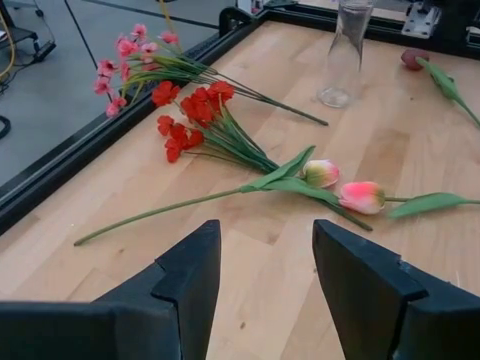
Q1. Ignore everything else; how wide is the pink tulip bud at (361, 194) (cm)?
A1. 3.1 centimetres

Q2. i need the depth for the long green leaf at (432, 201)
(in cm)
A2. 34.7 centimetres

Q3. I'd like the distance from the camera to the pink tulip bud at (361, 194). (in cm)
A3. 33.1 centimetres

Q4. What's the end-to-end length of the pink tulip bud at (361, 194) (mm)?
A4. 45 millimetres

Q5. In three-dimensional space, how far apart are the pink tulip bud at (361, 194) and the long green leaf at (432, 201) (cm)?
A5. 8.5 centimetres

